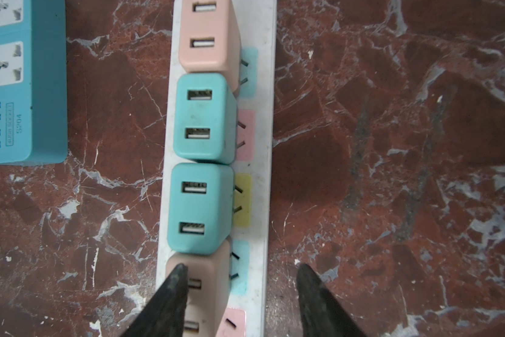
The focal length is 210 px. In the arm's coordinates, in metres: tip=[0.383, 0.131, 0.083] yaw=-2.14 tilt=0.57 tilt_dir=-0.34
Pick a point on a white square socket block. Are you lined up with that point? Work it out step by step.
White square socket block: at (5, 55)
Going straight down, the gripper lands at: (247, 242)
Error right in the picture ~ -0.205 m
Error up in the picture ~ 0.138 m
Picture right, in the arm's axes = (cos(yaw), sin(yaw)) = (cos(-2.14), sin(-2.14)) = (-0.539, -0.842)
Picture up, in the arm's axes = (-sin(yaw), cos(yaw)) = (0.842, -0.539)
Move = error right * picture right + error up * picture up = -0.205 * (-0.539, -0.842) + 0.138 * (0.842, -0.539) = (0.227, 0.098) m
Target = tip + move = (0.383, 0.131) + (0.227, 0.098) = (0.610, 0.229) m
Length of the move = sqrt(0.227**2 + 0.098**2) = 0.247 m
Lined up (within 0.02 m)? 0.247 >= 0.02, so no
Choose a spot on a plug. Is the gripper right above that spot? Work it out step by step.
Plug: at (206, 105)
Going straight down, the gripper lands at: (247, 242)
Error right in the picture ~ -0.015 m
Error up in the picture ~ 0.074 m
Picture right, in the arm's axes = (cos(yaw), sin(yaw)) = (cos(-2.14), sin(-2.14)) = (-0.539, -0.842)
Picture up, in the arm's axes = (-sin(yaw), cos(yaw)) = (0.842, -0.539)
Move = error right * picture right + error up * picture up = -0.015 * (-0.539, -0.842) + 0.074 * (0.842, -0.539) = (0.070, -0.027) m
Target = tip + move = (0.383, 0.131) + (0.070, -0.027) = (0.453, 0.104) m
Length of the move = sqrt(0.070**2 + (-0.027)**2) = 0.075 m
Lined up (within 0.02 m)? 0.075 >= 0.02, so no
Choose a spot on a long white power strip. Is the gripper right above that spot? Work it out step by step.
Long white power strip: at (254, 0)
Going straight down, the gripper lands at: (247, 242)
Error right in the picture ~ 0.007 m
Error up in the picture ~ 0.160 m
Picture right, in the arm's axes = (cos(yaw), sin(yaw)) = (cos(-2.14), sin(-2.14)) = (-0.539, -0.842)
Picture up, in the arm's axes = (-sin(yaw), cos(yaw)) = (0.842, -0.539)
Move = error right * picture right + error up * picture up = 0.007 * (-0.539, -0.842) + 0.160 * (0.842, -0.539) = (0.131, -0.092) m
Target = tip + move = (0.383, 0.131) + (0.131, -0.092) = (0.514, 0.039) m
Length of the move = sqrt(0.131**2 + (-0.092)**2) = 0.160 m
Lined up (within 0.02 m)? 0.160 >= 0.02, so no
